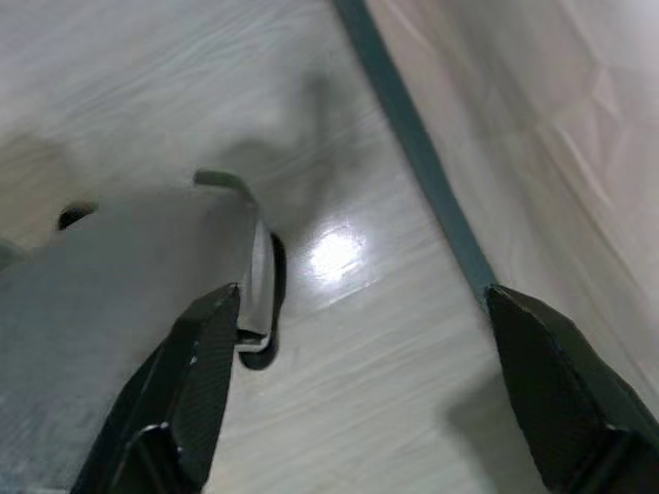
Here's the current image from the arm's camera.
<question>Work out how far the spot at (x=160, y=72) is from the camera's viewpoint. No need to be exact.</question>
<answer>The spot at (x=160, y=72) sits about 54 cm away.</answer>
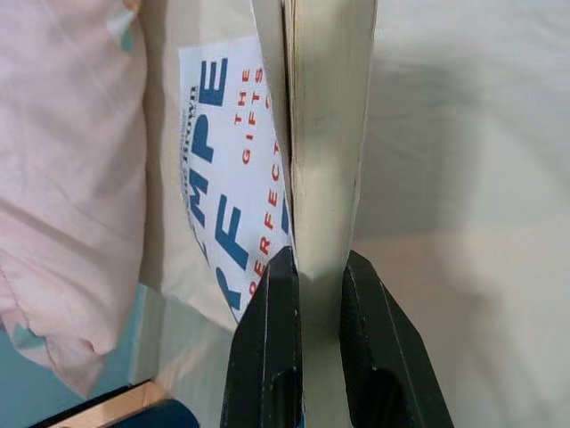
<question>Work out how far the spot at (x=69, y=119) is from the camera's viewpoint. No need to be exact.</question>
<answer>The spot at (x=69, y=119) sits about 27 cm away.</answer>
